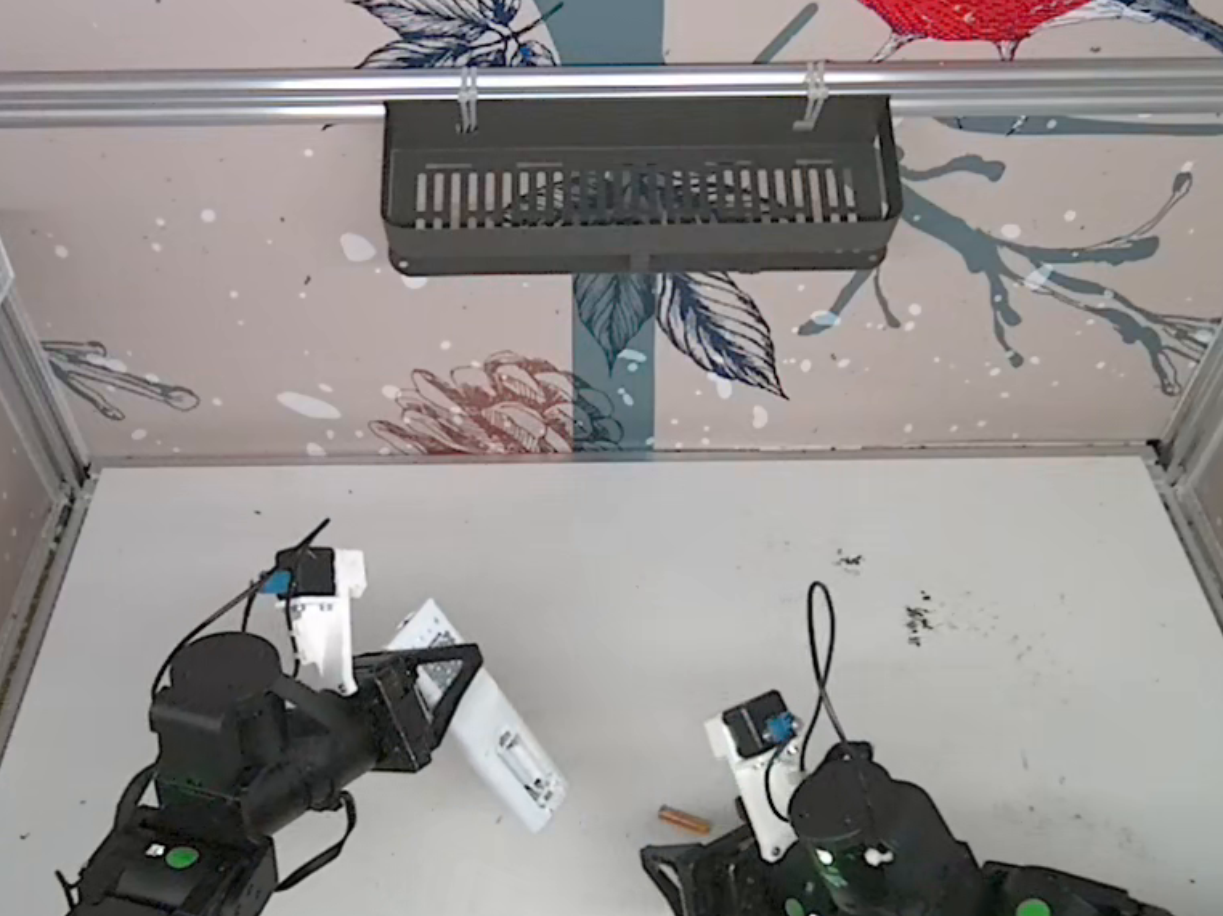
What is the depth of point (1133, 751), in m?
1.009
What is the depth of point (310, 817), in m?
0.688
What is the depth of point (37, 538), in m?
1.267
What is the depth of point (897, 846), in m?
0.562
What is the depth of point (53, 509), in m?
1.290
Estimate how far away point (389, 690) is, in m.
0.688
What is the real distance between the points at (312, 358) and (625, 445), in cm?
34.8
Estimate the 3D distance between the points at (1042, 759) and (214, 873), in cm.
72.7
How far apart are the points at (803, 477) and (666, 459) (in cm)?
15.0
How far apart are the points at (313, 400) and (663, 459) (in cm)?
38.8
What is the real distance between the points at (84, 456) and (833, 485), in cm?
82.5
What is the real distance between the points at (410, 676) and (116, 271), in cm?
63.6
